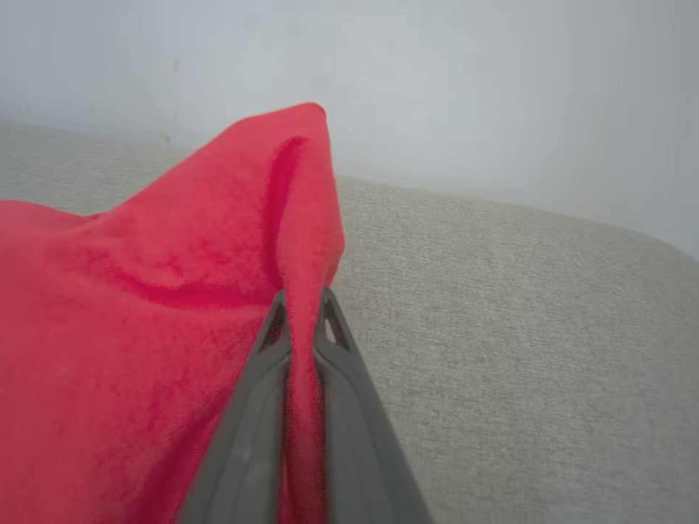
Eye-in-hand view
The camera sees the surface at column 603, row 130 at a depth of 0.384m.
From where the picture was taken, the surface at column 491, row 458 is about 0.135m away.
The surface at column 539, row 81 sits 0.360m from the camera.
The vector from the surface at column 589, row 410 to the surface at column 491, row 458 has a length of 0.057m.
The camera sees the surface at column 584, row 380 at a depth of 0.171m.
